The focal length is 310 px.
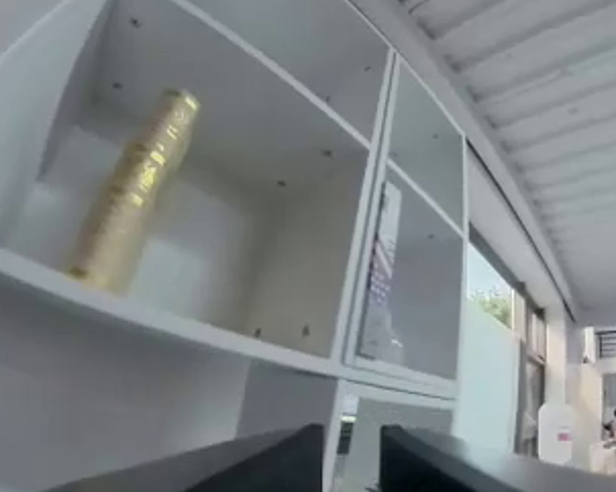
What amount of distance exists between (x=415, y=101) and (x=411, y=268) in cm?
38.5

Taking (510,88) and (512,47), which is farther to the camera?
(510,88)

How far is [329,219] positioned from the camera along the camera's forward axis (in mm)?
440

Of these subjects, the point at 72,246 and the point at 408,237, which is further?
the point at 408,237

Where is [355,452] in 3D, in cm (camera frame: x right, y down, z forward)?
(8.3, 38.6, 49.5)

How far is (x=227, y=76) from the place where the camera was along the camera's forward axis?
14.82 inches

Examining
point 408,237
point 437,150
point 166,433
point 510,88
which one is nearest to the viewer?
point 166,433

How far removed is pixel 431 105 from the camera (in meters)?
0.652

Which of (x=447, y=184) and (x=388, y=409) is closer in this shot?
(x=388, y=409)

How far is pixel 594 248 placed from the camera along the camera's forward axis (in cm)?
234.2

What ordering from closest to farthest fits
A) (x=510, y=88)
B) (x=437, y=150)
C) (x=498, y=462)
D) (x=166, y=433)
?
(x=498, y=462)
(x=166, y=433)
(x=437, y=150)
(x=510, y=88)

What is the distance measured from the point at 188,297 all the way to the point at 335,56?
22.20 inches

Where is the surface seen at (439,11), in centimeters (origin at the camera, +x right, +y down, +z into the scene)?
(59.7, -115.8, 123.8)

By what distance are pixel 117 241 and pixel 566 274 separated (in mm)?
4017

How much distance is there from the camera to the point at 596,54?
107.0 centimetres

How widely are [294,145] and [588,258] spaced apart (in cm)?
360.5

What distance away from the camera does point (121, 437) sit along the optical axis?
39.2cm

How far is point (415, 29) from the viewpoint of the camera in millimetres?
1269

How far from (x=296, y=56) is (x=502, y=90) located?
148.9 centimetres

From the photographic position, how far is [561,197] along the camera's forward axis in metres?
1.982

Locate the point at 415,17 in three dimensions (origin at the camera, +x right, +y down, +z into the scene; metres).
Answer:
(0.495, -1.151, 1.307)

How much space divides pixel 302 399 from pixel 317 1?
681 millimetres

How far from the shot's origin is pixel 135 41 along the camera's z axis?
0.342m
